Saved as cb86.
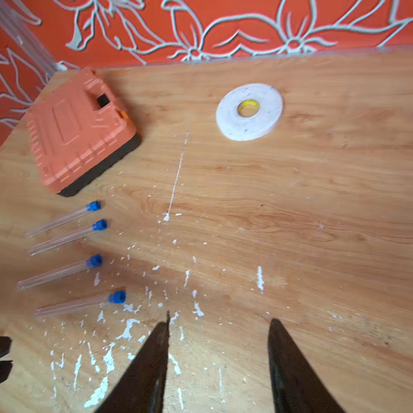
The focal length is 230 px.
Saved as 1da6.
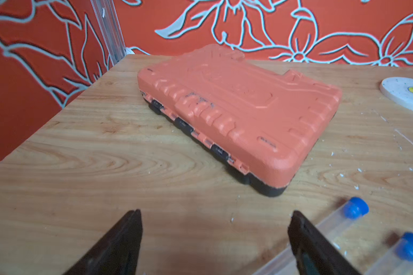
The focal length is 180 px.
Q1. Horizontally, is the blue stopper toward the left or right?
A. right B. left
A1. A. right

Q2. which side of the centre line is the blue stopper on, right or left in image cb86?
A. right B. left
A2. B. left

